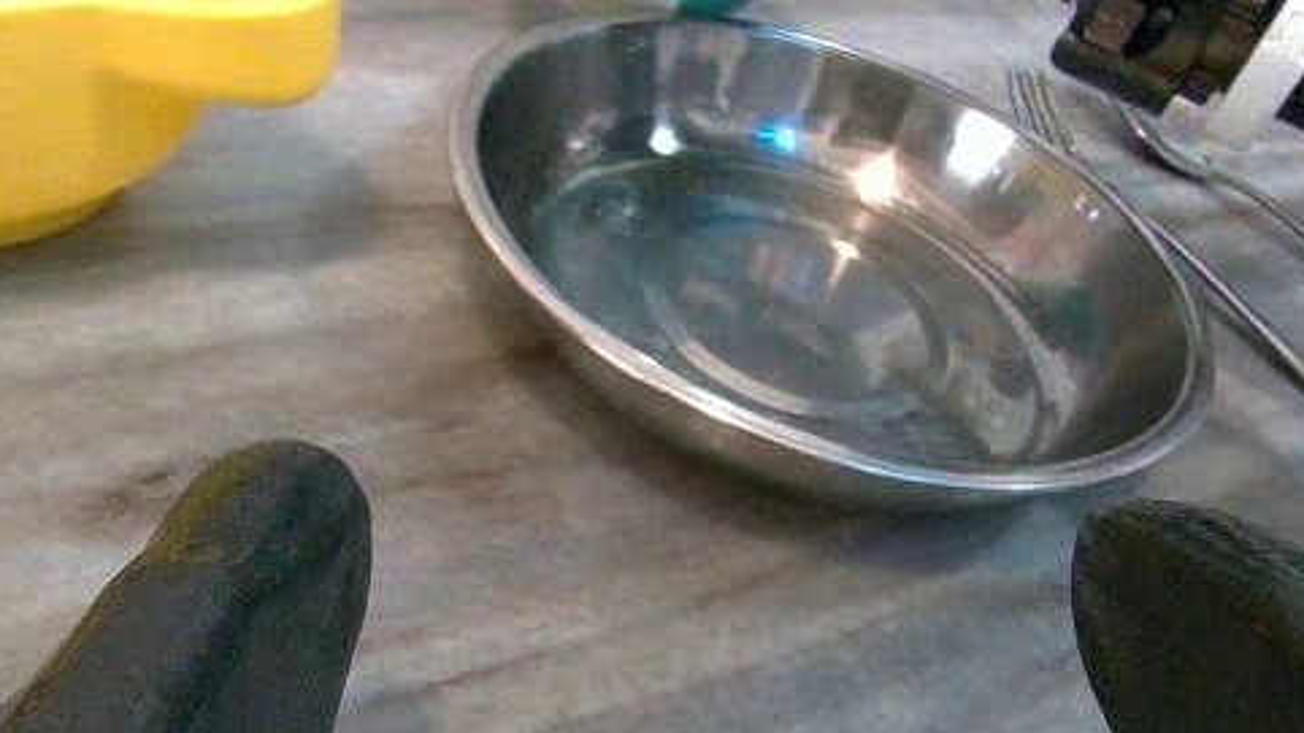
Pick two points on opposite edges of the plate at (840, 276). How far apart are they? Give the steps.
True size ~ 15.2 cm
Edge pixels: (453, 124), (1196, 416)
Size in the image = sqrt((1196 - 453)**2 + (416 - 124)**2) = 798 px
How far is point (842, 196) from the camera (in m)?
0.274
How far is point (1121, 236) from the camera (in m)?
0.256
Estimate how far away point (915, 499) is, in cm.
18.7
